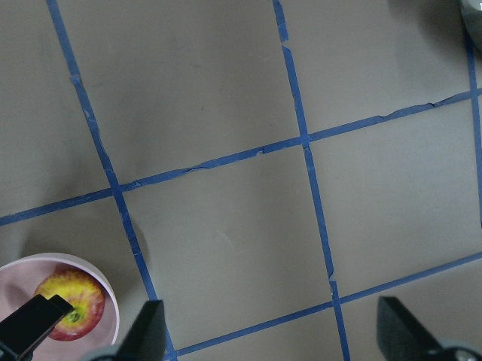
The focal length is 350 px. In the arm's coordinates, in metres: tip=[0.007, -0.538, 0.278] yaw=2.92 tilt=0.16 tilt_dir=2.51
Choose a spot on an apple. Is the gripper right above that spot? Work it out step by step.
Apple: at (74, 285)
Going straight down, the gripper lands at: (220, 194)
Error right in the image: about -0.167 m
Error up in the image: about -0.087 m
Image right, in the arm's axes = (cos(yaw), sin(yaw)) = (cos(2.92), sin(2.92)) = (-0.976, 0.220)
Image up, in the arm's axes = (-sin(yaw), cos(yaw)) = (-0.220, -0.976)
Move = error right * image right + error up * image up = -0.167 * (-0.976, 0.220) + (-0.087) * (-0.220, -0.976) = (0.182, 0.048) m
Goal = tip + move = (0.007, -0.538) + (0.182, 0.048) = (0.189, -0.490) m
Length of the move = sqrt(0.182^2 + 0.048^2) = 0.188 m
Lined up (within 0.02 m)? 0.188 >= 0.02, so no
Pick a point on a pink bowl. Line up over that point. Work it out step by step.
Pink bowl: at (20, 276)
Going straight down, the gripper lands at: (220, 194)
Error right in the image: about -0.240 m
Error up in the image: about -0.089 m
Image right, in the arm's axes = (cos(yaw), sin(yaw)) = (cos(2.92), sin(2.92)) = (-0.976, 0.220)
Image up, in the arm's axes = (-sin(yaw), cos(yaw)) = (-0.220, -0.976)
Move = error right * image right + error up * image up = -0.240 * (-0.976, 0.220) + (-0.089) * (-0.220, -0.976) = (0.254, 0.034) m
Goal = tip + move = (0.007, -0.538) + (0.254, 0.034) = (0.261, -0.504) m
Length of the move = sqrt(0.254^2 + 0.034^2) = 0.256 m
Lined up to begin with (within 0.02 m)? 0.256 >= 0.02, so no
